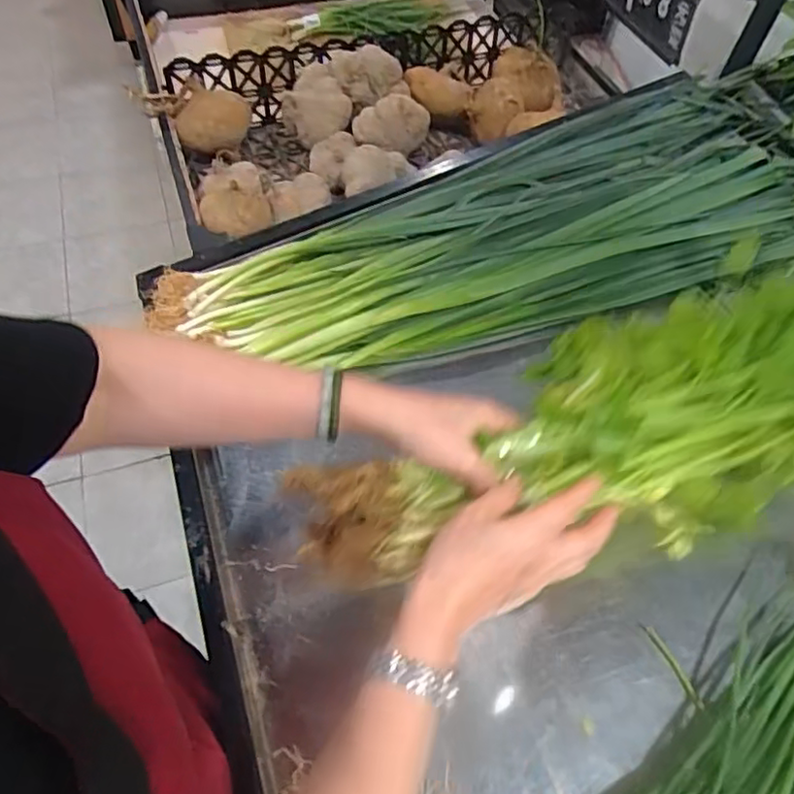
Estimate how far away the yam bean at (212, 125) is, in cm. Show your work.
Edges: (173, 120), (251, 120)
Physical span ≈ 10.5 cm
Span in the image = 251 − 173 = 78 px
Focal length ≈ 630 px
Distance = focal length × physical span / span in the image = 630 × 10.5 / 78 = 84.8 cm
